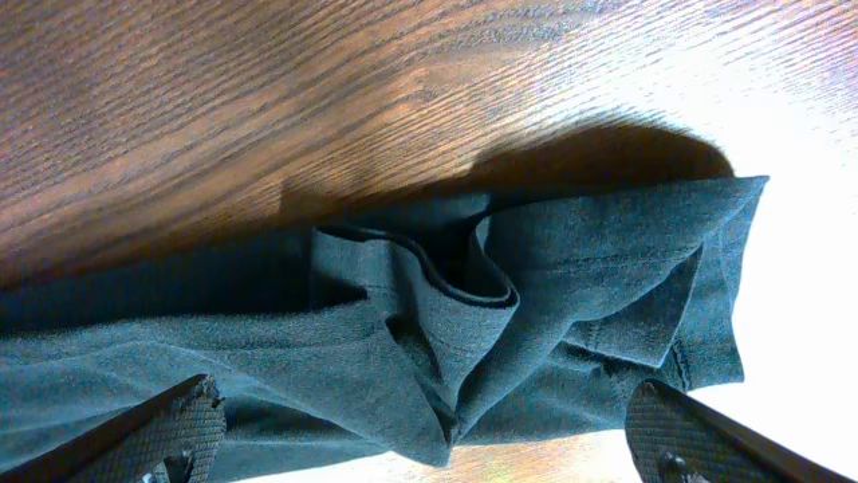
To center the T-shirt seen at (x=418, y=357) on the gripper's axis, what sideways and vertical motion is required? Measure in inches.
Left: 0.1 inches, down: 1.6 inches.
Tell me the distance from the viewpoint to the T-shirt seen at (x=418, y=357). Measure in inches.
6.7 inches.
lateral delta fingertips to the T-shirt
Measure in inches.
Left: 0.1 inches.
